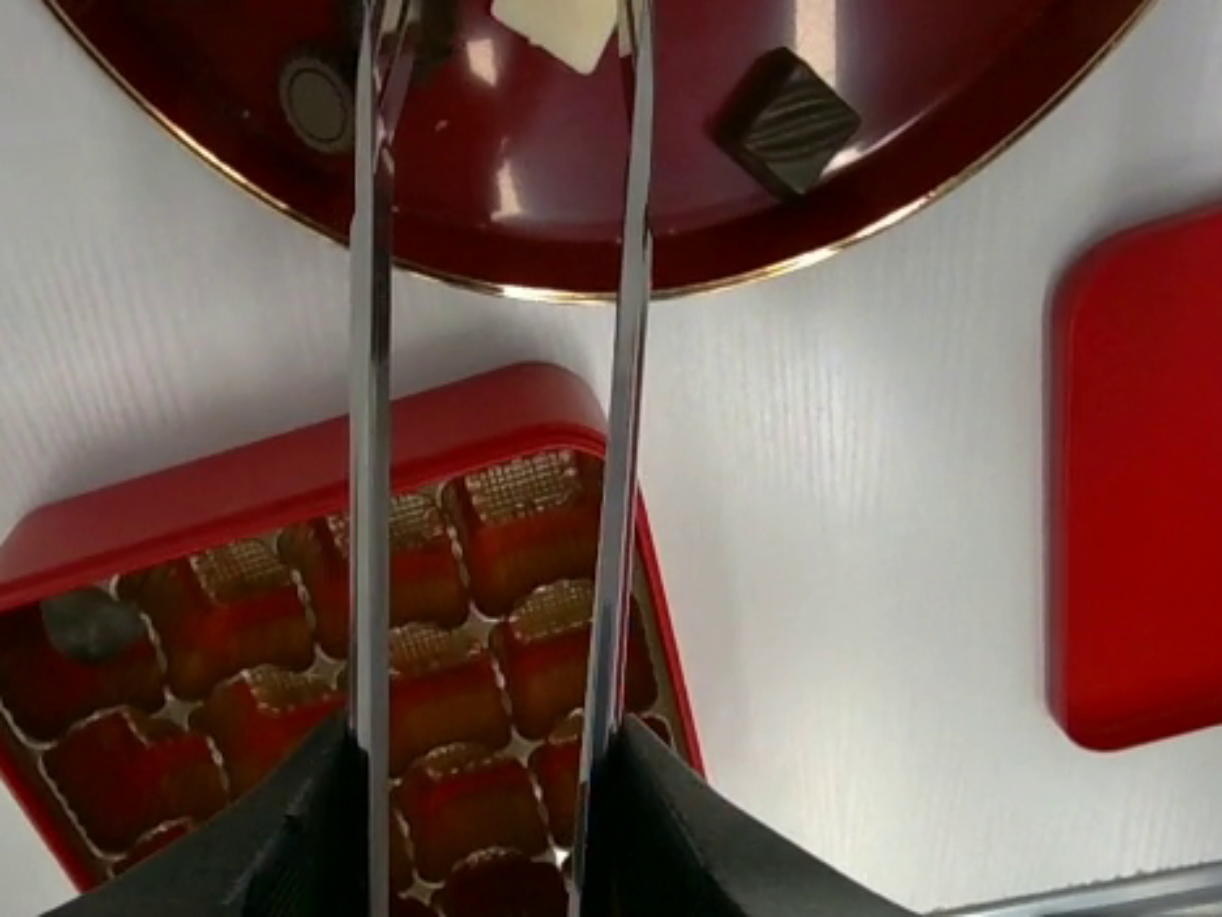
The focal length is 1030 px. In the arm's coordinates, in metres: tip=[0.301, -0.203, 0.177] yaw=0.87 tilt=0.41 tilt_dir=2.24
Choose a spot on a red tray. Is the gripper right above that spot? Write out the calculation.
Red tray: at (1194, 351)
Where the gripper would land: (444, 479)
Gap right in the picture ≈ 0.225 m
Gap up in the picture ≈ 0.016 m
Picture right, in the arm's axes = (cos(yaw), sin(yaw)) = (cos(0.87), sin(0.87)) = (0.645, 0.764)
Picture up, in the arm's axes = (-sin(yaw), cos(yaw)) = (-0.764, 0.645)
Move = gap right · picture right + gap up · picture up = 0.225 · (0.645, 0.764) + 0.016 · (-0.764, 0.645) = (0.133, 0.182) m
Target = tip + move = (0.301, -0.203) + (0.133, 0.182) = (0.434, -0.021) m
Length of the move = √(0.133² + 0.182²) = 0.225 m
Lined up (within 0.02 m)? 0.225 ≥ 0.02, so no
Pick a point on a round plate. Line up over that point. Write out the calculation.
Round plate: at (951, 64)
Where the gripper would land: (444, 479)
Gap right in the picture ≈ 0.131 m
Gap up in the picture ≈ 0.090 m
Picture right, in the arm's axes = (cos(yaw), sin(yaw)) = (cos(0.87), sin(0.87)) = (0.645, 0.764)
Picture up, in the arm's axes = (-sin(yaw), cos(yaw)) = (-0.764, 0.645)
Move = gap right · picture right + gap up · picture up = 0.131 · (0.645, 0.764) + 0.090 · (-0.764, 0.645) = (0.016, 0.158) m
Target = tip + move = (0.301, -0.203) + (0.016, 0.158) = (0.317, -0.045) m
Length of the move = √(0.016² + 0.158²) = 0.159 m
Already lined up (within 0.02 m)? 0.159 ≥ 0.02, so no
